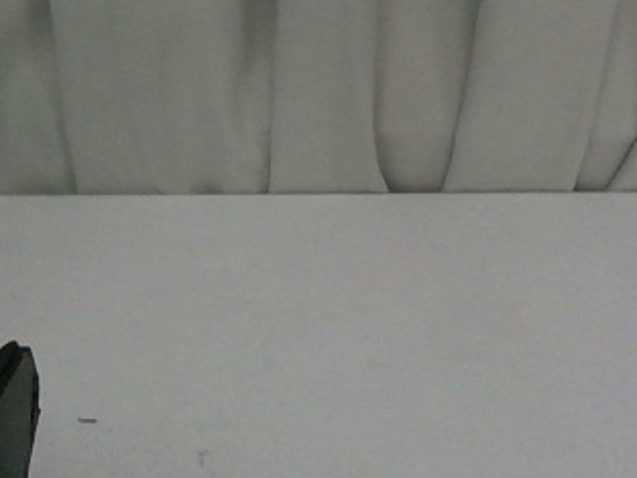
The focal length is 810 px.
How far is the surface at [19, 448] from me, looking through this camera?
3.8 inches

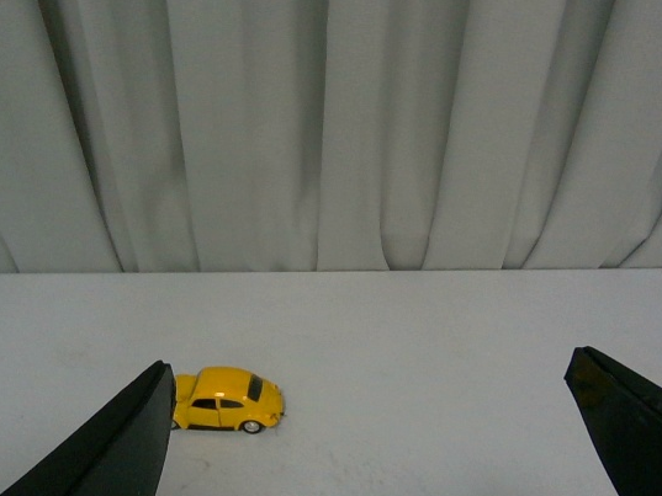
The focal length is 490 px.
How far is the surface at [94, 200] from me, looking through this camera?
21.4 inches

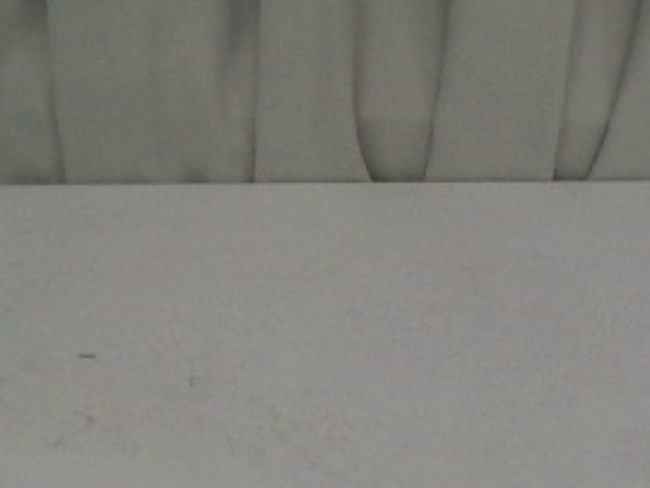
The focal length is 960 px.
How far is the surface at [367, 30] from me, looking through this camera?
24.4 inches

